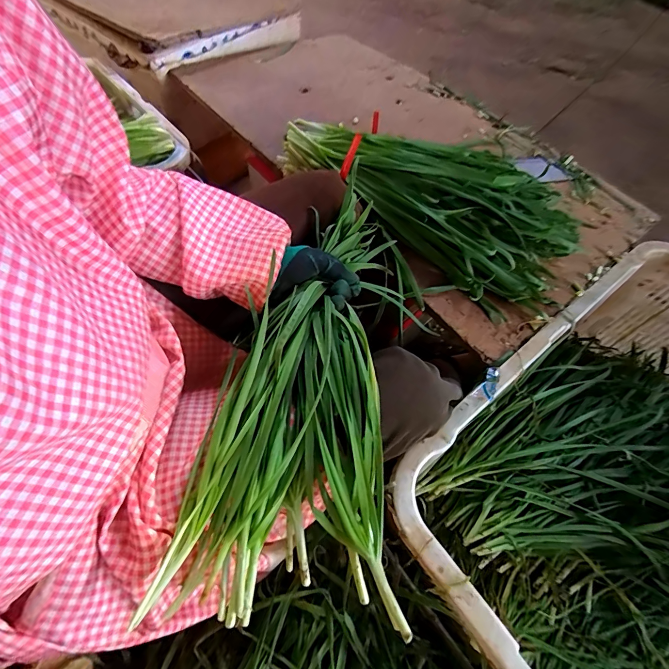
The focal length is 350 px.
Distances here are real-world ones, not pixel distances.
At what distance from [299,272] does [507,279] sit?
12.05 inches

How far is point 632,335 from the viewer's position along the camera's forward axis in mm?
729

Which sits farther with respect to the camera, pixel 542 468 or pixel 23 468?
pixel 542 468

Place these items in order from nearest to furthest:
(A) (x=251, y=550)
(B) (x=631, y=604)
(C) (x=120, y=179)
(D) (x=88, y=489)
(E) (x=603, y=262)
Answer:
(D) (x=88, y=489)
(A) (x=251, y=550)
(C) (x=120, y=179)
(B) (x=631, y=604)
(E) (x=603, y=262)

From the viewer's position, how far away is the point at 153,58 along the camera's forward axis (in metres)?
0.744

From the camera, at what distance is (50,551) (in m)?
0.227

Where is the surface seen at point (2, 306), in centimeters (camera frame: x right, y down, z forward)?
(-17.0, -1.4, 18.2)

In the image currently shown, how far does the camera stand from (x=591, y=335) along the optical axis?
78.1cm

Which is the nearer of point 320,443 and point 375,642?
point 320,443

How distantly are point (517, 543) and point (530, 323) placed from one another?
0.950 ft

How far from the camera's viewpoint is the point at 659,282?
2.154ft

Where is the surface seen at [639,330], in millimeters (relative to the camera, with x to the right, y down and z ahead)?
(620, -8, 721)

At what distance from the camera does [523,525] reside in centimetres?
46.4

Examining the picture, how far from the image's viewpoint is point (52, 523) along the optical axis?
220 mm

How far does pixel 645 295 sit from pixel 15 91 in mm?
915

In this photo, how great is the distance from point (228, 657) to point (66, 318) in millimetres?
405

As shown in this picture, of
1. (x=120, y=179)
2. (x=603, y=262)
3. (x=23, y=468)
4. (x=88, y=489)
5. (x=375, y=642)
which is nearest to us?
(x=23, y=468)

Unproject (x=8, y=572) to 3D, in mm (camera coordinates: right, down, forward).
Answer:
(-188, 137, 204)

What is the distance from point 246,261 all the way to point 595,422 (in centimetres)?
59.0

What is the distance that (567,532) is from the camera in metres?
0.459

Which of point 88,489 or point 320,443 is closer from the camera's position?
point 88,489

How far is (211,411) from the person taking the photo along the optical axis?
38.6 cm

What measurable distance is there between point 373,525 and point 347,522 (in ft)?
0.072
